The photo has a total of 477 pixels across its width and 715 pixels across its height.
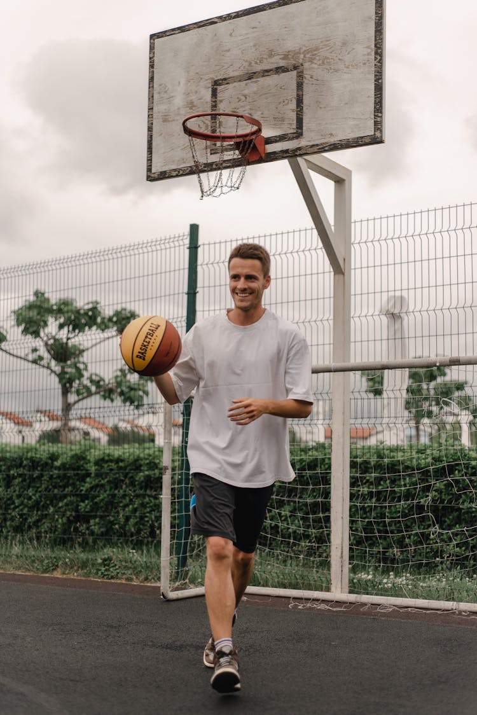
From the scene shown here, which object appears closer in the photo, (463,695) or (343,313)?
(463,695)

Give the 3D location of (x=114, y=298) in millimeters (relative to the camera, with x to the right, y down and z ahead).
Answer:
(-1242, -588, 8305)

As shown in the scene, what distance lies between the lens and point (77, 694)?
145 inches

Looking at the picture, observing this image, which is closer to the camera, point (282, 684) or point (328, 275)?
point (282, 684)

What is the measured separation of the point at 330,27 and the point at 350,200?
1.33 m

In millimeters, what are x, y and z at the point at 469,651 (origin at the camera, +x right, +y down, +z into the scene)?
(1265, 1607, 4551)

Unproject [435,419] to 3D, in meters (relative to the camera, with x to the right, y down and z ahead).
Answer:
(1.56, 0.49, 6.59)

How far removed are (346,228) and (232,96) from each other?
1.39 m

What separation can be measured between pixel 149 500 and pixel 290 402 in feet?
15.0

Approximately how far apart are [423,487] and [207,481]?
3.56 meters

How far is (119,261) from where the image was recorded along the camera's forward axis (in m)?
8.23

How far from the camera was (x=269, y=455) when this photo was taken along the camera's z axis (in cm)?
417

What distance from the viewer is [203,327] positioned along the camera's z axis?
4.30m

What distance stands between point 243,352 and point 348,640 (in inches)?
75.0

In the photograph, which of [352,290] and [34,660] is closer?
[34,660]

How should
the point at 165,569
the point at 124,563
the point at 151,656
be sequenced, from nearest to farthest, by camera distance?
the point at 151,656 < the point at 165,569 < the point at 124,563

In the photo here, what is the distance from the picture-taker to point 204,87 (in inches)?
268

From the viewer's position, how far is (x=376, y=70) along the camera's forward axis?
5922mm

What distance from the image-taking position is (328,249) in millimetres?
6520

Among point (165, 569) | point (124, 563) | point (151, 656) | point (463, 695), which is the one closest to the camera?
point (463, 695)

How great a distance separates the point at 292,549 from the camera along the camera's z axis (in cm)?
740

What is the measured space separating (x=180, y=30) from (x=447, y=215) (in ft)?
9.00

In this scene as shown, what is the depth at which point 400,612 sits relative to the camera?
19.0 feet
